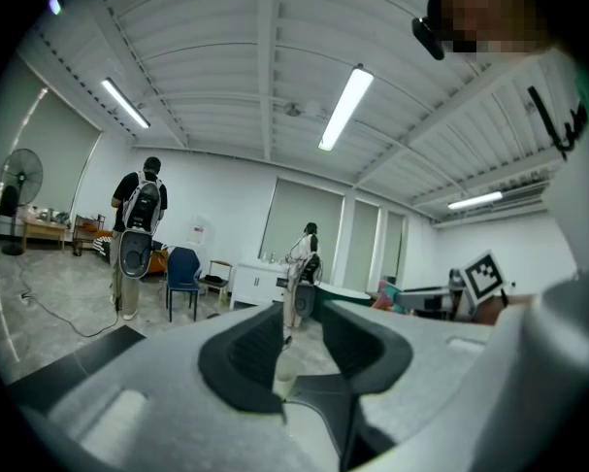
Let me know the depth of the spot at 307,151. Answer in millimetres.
Its depth is about 2356 millimetres.
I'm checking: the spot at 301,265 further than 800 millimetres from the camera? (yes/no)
yes
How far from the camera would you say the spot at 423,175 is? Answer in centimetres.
Roughly 202.4 centimetres.
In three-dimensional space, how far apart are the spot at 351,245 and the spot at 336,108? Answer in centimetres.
Approximately 248.1 centimetres.
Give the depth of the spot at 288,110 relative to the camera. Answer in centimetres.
It's about 122.3 centimetres away.
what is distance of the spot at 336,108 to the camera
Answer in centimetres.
Somewhere near 113.0 centimetres.
